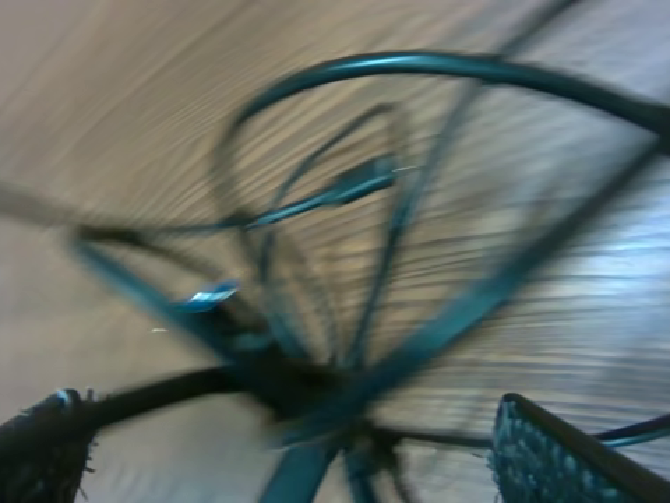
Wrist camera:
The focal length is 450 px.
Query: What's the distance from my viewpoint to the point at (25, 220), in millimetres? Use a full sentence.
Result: The distance from the camera to the point at (25, 220) is 636 mm.
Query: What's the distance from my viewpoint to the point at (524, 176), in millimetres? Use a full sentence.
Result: The distance from the camera to the point at (524, 176) is 218 mm.
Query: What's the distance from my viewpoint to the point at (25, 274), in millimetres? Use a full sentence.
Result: The distance from the camera to the point at (25, 274) is 621 mm.
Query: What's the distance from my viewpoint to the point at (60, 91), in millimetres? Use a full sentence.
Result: The distance from the camera to the point at (60, 91) is 585 mm.
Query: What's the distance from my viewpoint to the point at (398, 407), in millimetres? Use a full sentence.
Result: The distance from the camera to the point at (398, 407) is 250 mm.
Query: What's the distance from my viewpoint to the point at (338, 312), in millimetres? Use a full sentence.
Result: The distance from the camera to the point at (338, 312) is 278 mm.
